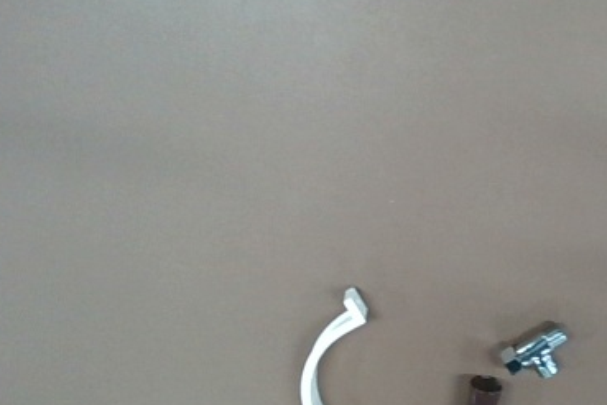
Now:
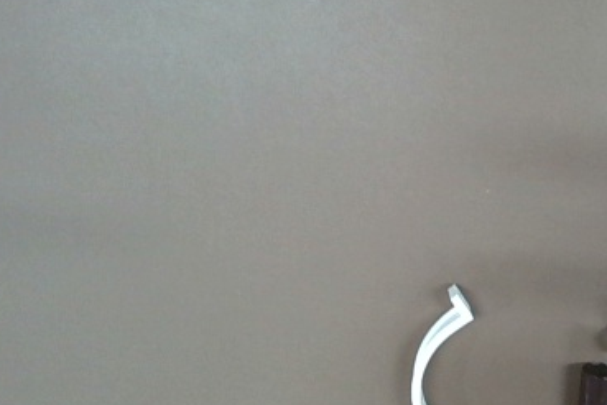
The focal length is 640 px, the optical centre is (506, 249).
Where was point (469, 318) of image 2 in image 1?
[362, 321]
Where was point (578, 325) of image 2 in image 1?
[470, 338]
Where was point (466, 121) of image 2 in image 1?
[373, 131]
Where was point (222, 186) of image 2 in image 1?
[130, 170]
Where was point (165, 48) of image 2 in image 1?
[80, 30]
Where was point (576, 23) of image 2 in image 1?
[488, 48]
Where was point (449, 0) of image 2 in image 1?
[364, 13]
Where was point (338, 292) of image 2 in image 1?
[237, 282]
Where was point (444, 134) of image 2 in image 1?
[351, 141]
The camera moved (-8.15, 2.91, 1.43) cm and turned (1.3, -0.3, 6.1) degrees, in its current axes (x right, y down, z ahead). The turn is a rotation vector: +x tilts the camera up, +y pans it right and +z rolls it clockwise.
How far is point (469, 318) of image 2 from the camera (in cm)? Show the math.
In image 1: (362, 321)
Lens distortion: small
Corrected for the turn = (362, 321) rotated by (-1.3, 0.3, -6.1) degrees = (374, 350)
Parallax in x = 374 − 469 = -95 px
Pixels from centre = 374 − 506 = -132 px
Depth = (focal length × move right − pixels from centre × move ahead) ÷ parallax = (640 × (-8.15) − (-132) × 1.43) ÷ (-95) = (-5216 − (-188.76)) ÷ (-95) = -5027.24 ÷ (-95) = 52.9 cm
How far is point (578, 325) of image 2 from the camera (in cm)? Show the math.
In image 1: (470, 338)
Lens distortion: small
Corrected for the turn = (470, 338) rotated by (-1.3, 0.3, -6.1) degrees = (484, 356)
Parallax in x = 484 − 578 = -94 px
Pixels from centre = 484 − 506 = -22 px
Depth = (focal length × move right − pixels from centre × move ahead) ÷ parallax = (640 × (-8.15) − (-22) × 1.43) ÷ (-94) = (-5216 − (-31.46)) ÷ (-94) = -5184.54 ÷ (-94) = 55.2 cm
